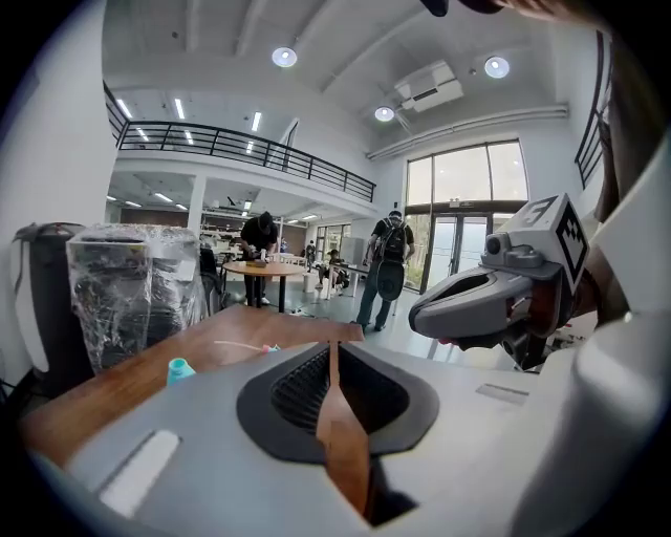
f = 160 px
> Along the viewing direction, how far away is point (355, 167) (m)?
4.73
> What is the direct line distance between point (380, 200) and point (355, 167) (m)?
1.37
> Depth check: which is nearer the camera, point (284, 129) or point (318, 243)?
point (284, 129)
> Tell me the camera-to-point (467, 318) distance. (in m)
0.09
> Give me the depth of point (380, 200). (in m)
5.00
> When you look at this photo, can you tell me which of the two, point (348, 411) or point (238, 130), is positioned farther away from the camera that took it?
point (238, 130)
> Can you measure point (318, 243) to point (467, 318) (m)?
5.74
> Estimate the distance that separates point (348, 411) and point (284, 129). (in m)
5.63
